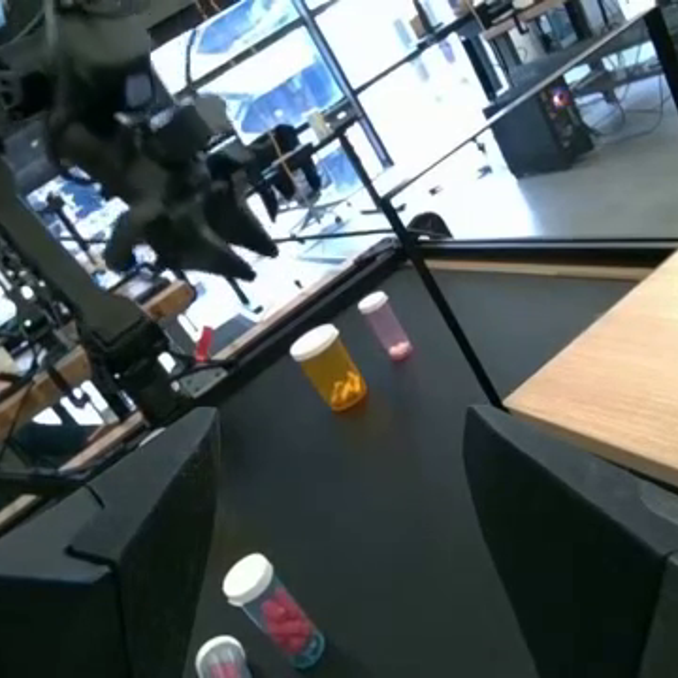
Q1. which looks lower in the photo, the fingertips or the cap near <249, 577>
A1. the cap near <249, 577>

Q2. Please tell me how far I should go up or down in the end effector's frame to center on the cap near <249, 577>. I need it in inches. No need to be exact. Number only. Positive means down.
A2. 7

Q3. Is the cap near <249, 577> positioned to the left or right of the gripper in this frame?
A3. left

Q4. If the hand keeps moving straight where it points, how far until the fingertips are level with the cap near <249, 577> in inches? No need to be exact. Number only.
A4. 6

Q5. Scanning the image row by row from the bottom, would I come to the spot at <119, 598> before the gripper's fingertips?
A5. yes

